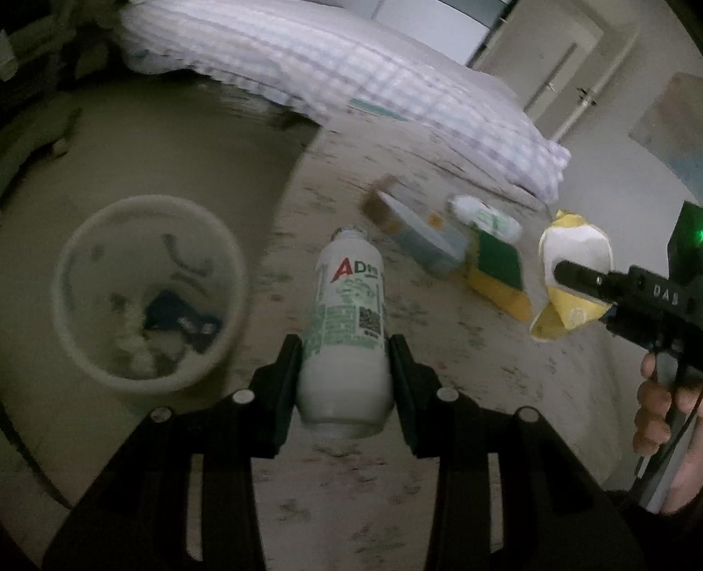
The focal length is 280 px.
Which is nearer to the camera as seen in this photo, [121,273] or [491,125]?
[121,273]

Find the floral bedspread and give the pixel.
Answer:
(416,511)

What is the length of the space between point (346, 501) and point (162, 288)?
33.5 centimetres

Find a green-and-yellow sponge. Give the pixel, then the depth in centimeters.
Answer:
[499,265], 27.0 centimeters

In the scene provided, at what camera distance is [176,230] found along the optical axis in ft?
0.819

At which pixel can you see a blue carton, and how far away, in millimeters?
(420, 235), 267 millimeters

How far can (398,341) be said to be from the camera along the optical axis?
0.357ft

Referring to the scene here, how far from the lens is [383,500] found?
15.7 centimetres

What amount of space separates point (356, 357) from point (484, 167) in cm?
43.5

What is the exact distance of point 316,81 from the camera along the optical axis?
442mm

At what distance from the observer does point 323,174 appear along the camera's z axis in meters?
0.307

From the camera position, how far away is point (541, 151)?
1.269ft

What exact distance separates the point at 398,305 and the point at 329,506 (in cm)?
17.5

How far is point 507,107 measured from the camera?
0.621 m

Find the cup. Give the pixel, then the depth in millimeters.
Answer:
(578, 243), 170 millimeters

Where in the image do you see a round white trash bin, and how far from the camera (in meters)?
(148, 292), 0.308 meters

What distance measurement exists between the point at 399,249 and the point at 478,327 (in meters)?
0.119

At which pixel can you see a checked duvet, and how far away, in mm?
[356, 73], 425 mm

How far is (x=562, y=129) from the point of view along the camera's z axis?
1.365 meters

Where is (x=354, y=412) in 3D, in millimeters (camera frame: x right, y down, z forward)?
(1, 41, 85)

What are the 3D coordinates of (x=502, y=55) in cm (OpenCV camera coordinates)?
(196.2, -288.5, 227.5)

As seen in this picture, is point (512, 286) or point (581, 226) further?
point (512, 286)

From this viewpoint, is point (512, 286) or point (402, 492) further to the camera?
point (512, 286)
